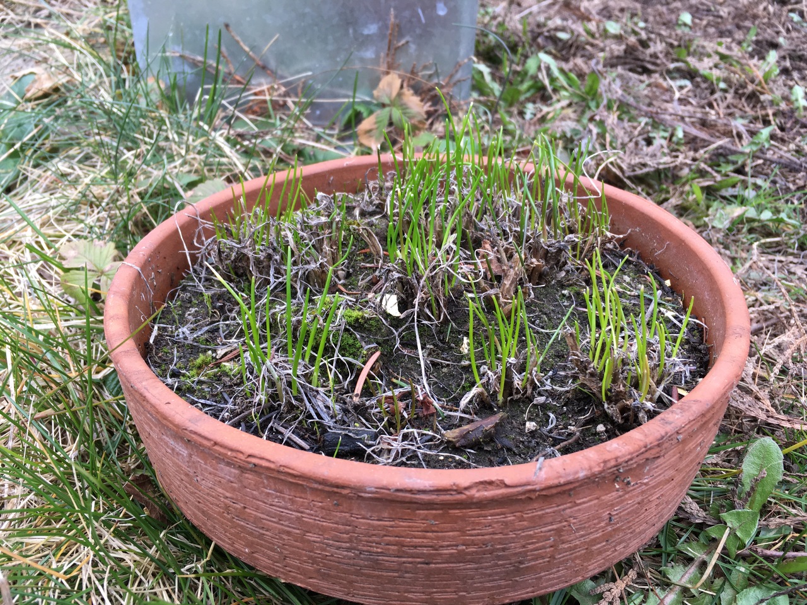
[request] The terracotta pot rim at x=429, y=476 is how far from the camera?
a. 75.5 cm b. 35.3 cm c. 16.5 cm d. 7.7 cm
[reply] b
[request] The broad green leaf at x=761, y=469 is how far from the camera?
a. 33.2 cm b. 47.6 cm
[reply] b
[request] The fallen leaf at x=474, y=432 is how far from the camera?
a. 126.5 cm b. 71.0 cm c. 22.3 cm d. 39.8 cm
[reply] d
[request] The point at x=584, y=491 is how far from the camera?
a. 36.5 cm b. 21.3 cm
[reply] a
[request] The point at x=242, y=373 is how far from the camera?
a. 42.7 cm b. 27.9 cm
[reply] a
